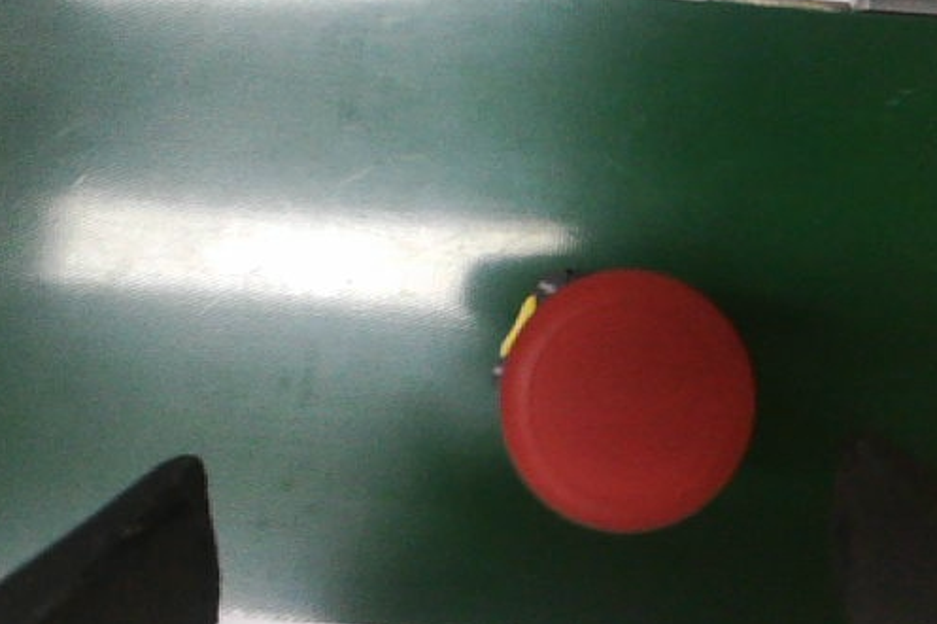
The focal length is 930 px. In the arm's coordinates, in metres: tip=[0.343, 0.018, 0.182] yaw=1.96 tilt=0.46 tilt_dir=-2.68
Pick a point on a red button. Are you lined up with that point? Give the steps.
Red button: at (628, 392)
Spot straight below the gripper: (545, 490)
Error right in the image ≈ 0.013 m
Error up in the image ≈ 0.015 m
Image right, in the arm's axes = (cos(yaw), sin(yaw)) = (cos(1.96), sin(1.96)) = (-0.379, 0.925)
Image up, in the arm's axes = (-sin(yaw), cos(yaw)) = (-0.925, -0.379)
Move = error right × image right + error up × image up = 0.013 × (-0.379, 0.925) + 0.015 × (-0.925, -0.379) = (-0.019, 0.006) m
New position = tip + move = (0.343, 0.018) + (-0.019, 0.006) = (0.324, 0.024) m
Length of the move = √((-0.019)² + 0.006²) = 0.01992 m
Lined up (within 0.02 m)? 0.01992 < 0.02, so yes
